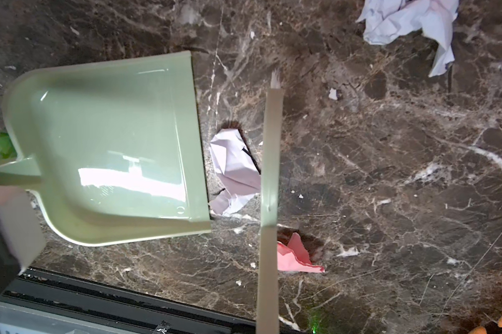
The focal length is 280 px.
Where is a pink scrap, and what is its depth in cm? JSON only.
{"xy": [293, 257], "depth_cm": 24.1}
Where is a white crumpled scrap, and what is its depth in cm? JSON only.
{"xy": [408, 11], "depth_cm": 16.0}
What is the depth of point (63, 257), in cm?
27.7
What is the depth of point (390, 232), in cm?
24.9
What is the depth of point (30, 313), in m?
0.307
